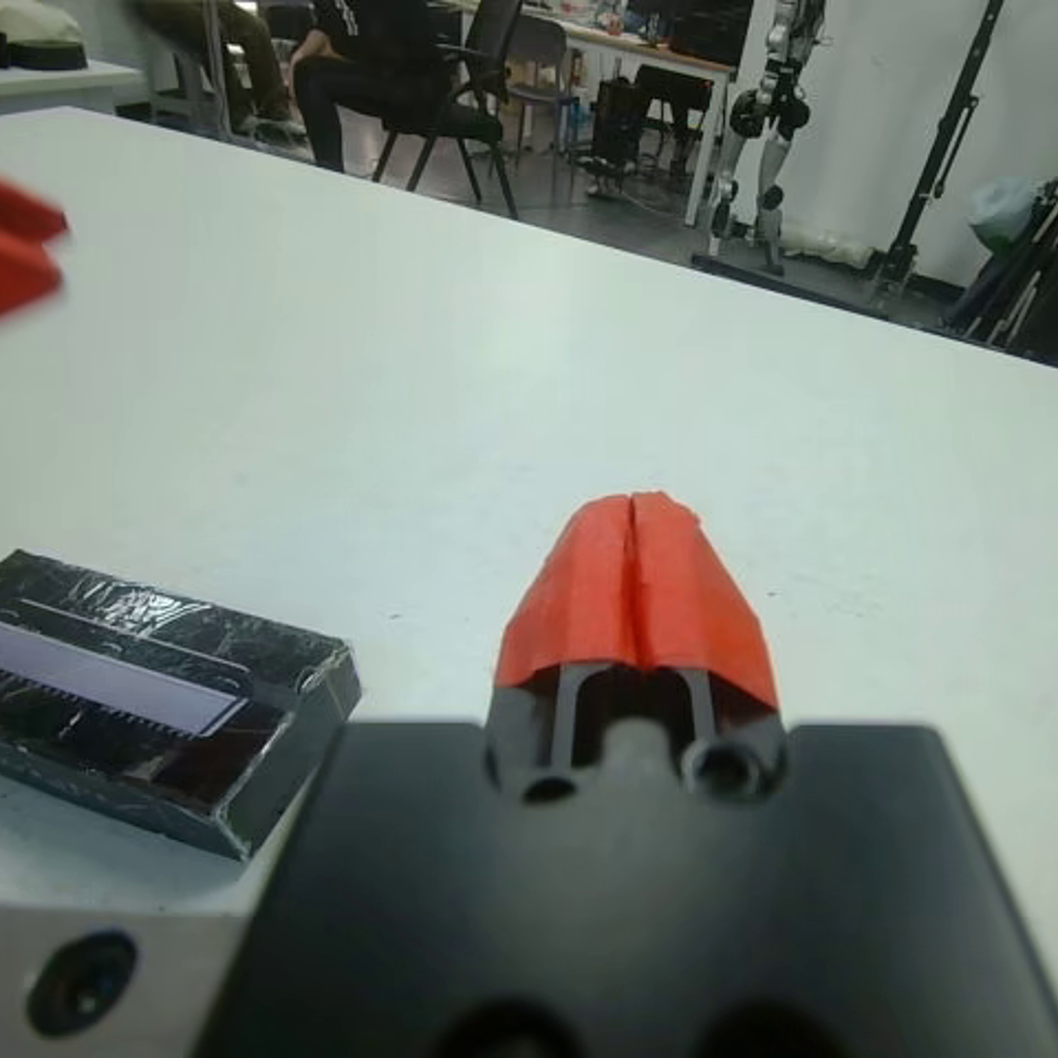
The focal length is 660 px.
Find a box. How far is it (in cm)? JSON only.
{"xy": [177, 715], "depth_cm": 17.1}
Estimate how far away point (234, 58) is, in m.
3.196
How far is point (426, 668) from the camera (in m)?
0.225
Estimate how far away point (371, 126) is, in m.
2.927
